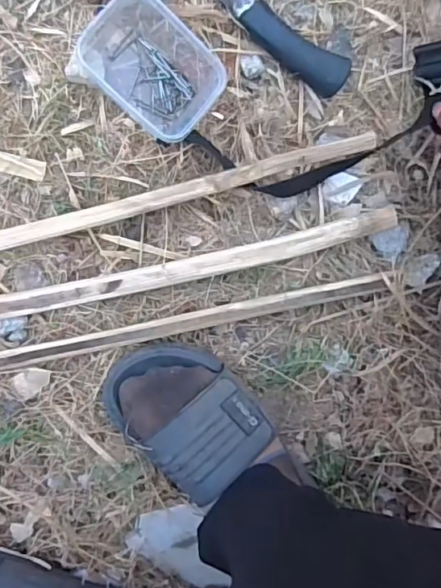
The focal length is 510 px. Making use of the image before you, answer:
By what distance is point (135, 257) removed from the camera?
46.1 centimetres

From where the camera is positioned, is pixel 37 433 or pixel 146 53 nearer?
pixel 146 53

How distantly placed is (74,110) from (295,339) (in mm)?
287

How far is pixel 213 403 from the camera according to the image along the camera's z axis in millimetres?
447

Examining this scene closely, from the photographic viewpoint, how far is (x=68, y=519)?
49.4cm

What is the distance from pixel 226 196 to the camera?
465mm

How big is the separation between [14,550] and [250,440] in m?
0.254

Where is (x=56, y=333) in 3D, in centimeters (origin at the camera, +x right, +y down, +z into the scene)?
(-14.7, 3.5, 45.3)

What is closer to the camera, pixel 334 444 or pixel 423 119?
pixel 423 119

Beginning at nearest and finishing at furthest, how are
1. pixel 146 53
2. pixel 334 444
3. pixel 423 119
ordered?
1. pixel 146 53
2. pixel 423 119
3. pixel 334 444

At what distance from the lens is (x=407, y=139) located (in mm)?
480

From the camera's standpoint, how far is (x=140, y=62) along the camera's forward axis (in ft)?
1.368

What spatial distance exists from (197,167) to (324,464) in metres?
0.310

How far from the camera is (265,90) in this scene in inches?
17.83

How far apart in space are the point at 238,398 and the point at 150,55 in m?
0.302

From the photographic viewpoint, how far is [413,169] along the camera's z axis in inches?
19.16

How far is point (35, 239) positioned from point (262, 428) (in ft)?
0.832

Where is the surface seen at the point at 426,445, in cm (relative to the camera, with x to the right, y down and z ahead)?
(19.8, 14.5, 53.2)

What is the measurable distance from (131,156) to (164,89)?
63 millimetres

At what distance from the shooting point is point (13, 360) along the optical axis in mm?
439

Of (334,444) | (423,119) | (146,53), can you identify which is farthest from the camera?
(334,444)

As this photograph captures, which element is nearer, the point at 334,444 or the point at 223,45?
the point at 223,45

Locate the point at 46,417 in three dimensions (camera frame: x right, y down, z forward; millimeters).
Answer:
(-156, 109, 459)
